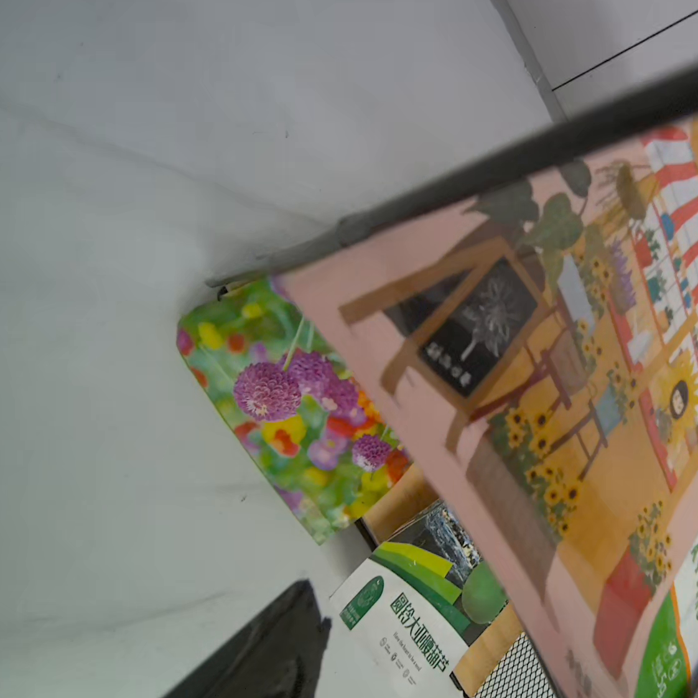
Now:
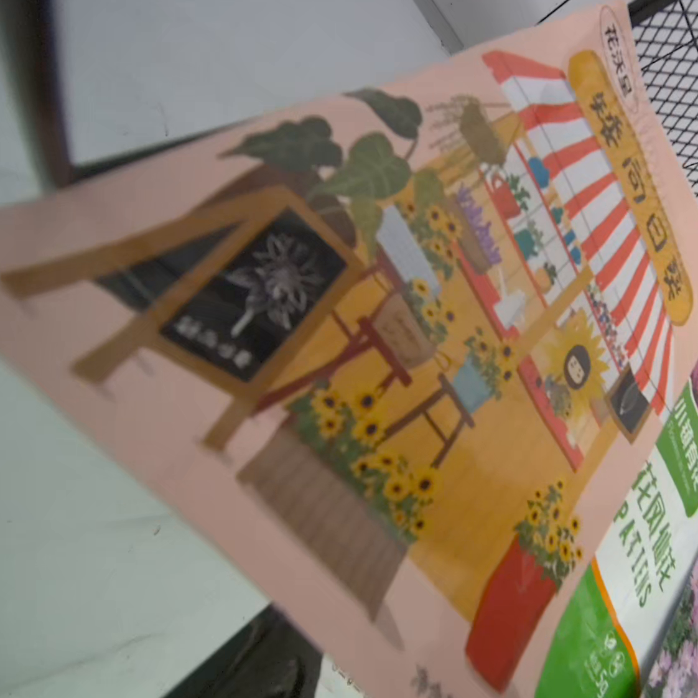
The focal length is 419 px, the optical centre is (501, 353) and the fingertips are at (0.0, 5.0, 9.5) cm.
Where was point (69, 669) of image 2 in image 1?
[160, 615]
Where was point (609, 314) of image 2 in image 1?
out of view
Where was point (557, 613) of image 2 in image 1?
[651, 616]
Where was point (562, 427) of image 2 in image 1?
[664, 452]
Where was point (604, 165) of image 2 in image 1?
out of view
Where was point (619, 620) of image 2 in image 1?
[681, 630]
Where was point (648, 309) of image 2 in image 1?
out of view
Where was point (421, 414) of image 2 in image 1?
[575, 434]
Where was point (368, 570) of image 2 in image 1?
[535, 561]
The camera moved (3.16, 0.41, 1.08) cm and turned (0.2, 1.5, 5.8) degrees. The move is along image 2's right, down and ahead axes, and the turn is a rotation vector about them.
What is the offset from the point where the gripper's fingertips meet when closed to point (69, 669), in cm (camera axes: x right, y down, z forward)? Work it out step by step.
Same point in image 1: (160, 615)
Lens distortion: small
With the camera's turn undone = (160, 615) rotated by (-0.2, -1.5, -5.8) degrees = (170, 657)
Parallax in x = 170 - 69 = 101 px
Pixels from centre = 170 - 501 = -331 px
Depth = (focal length * move right - pixels from centre * move ahead) / parallax = (419 * 3.16 - (-331) * 1.08) / 101 = (1324.04 - (-357.48)) / 101 = 1681.52 / 101 = 16.6 cm
Right of the camera: about -17.2 cm
Down from the camera: about 11.8 cm
Offset = (right, down, depth) - fingertips = (-17.2, 11.8, 16.6) - (0.0, 5.0, 9.5) = (-17.2, 6.8, 7.1) cm
Would the fingertips close on that exact spot? no
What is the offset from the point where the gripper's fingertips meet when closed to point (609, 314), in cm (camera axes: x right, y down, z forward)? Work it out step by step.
Same point in image 1: out of view, so can't triangulate
Estimated depth: about 12.9 cm
Right of the camera = (x - centre x) * depth / focal length = (609 - 501) * 12.9 / 419 = 3.3 cm
Down from the camera = (y - centre y) * depth / focal length = (314 - 353) * 12.9 / 419 = -1.2 cm
Offset = (right, down, depth) - fingertips = (3.3, -1.2, 12.9) - (0.0, 5.0, 9.5) = (3.3, -6.2, 3.4) cm
Would the fingertips close on that exact spot? no
